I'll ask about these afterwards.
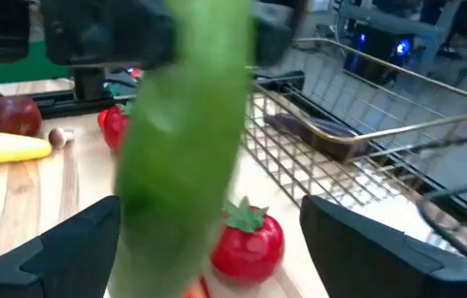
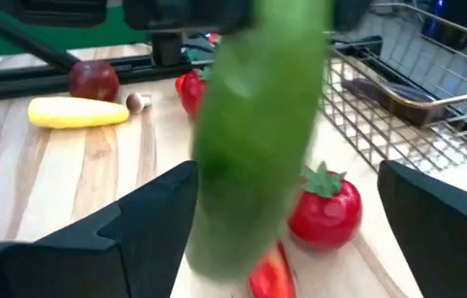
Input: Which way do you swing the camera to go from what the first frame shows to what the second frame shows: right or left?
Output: Left.
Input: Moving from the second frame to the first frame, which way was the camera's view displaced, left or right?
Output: Right.
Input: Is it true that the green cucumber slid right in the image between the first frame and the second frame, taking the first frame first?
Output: Yes.
